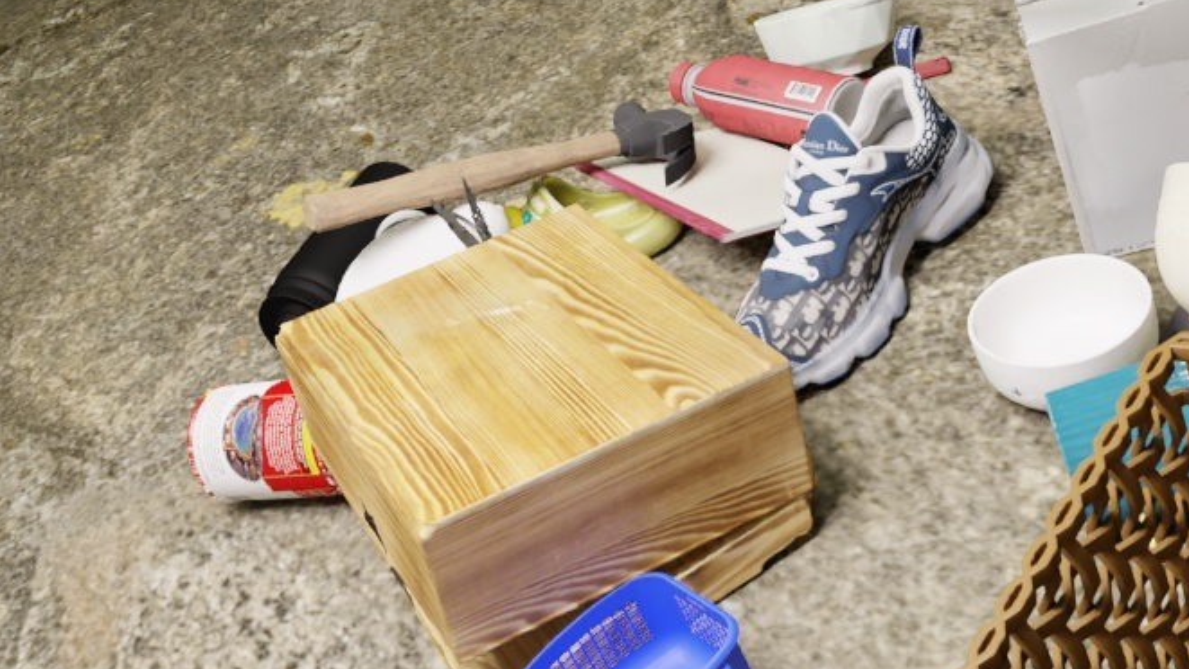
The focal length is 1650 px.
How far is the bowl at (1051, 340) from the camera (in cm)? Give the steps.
Opposite edges: (979, 366), (1147, 278)
Physical size across the view ≈ 11.0 cm
Apparent size = √((1147 - 979)² + (366 - 278)²) = 190 px
Depth = focal length × physical size / apparent size = 1650 × 11.0 / 190 = 95.5 cm
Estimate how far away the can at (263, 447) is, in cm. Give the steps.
Opposite edges: (189, 466), (326, 467)
Physical size across the view ≈ 9.8 cm
Apparent size = √((326 - 189)² + (467 - 466)²) = 137 px
Depth = focal length × physical size / apparent size = 1650 × 9.8 / 137 = 118.0 cm
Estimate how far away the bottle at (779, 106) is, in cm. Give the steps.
Opposite edges: (668, 78), (853, 117)
Physical size across the view ≈ 15.2 cm
Apparent size = √((853 - 668)² + (117 - 78)²) = 189 px
Depth = focal length × physical size / apparent size = 1650 × 15.2 / 189 = 132.7 cm
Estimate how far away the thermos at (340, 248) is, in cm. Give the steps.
Opposite edges: (403, 164), (265, 337)
Physical size across the view ≈ 18.2 cm
Apparent size = √((403 - 265)² + (337 - 164)²) = 221 px
Depth = focal length × physical size / apparent size = 1650 × 18.2 / 221 = 135.9 cm
